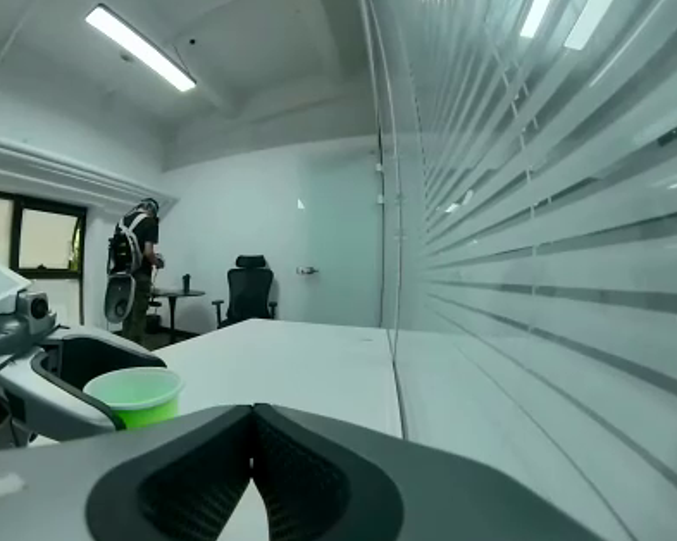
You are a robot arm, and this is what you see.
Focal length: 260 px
- Compare the point at (491, 345) with the point at (298, 49): which one is closer to the camera?
- The point at (491, 345)
- Which is farther from the spot the photo was taken from, the point at (403, 211) or the point at (102, 261)?
- The point at (102, 261)
- Please identify which of the point at (205, 400) and the point at (491, 185) is nearest the camera.
- The point at (491, 185)
- Estimate the distance from the camera to the point at (59, 202).
- 191.7 cm
